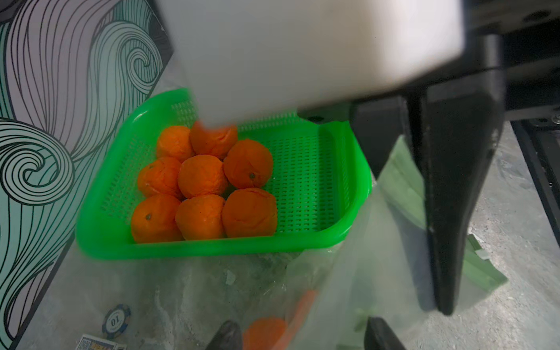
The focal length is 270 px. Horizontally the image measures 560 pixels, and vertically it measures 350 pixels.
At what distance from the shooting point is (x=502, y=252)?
0.943ft

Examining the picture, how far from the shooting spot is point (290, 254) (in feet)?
1.192

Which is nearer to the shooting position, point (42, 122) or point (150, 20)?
point (42, 122)

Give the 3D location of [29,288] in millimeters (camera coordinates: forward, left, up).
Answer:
(467, 401, -172)

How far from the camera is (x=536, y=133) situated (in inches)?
13.53

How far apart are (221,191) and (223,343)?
13.24 inches

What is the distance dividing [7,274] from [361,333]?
22.15 inches

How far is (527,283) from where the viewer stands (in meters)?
0.266

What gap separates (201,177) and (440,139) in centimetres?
35.3

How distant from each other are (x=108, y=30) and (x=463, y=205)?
740 millimetres

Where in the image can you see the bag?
(371,263)

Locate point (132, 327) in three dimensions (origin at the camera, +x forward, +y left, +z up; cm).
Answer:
(38.0, 19.8, -19.4)

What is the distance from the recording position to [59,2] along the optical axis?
0.523 m

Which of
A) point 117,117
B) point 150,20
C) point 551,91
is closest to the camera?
point 551,91

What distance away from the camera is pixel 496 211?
310mm

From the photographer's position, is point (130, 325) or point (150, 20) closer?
point (130, 325)

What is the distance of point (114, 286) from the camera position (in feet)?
1.382

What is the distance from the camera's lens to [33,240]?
1.564 ft
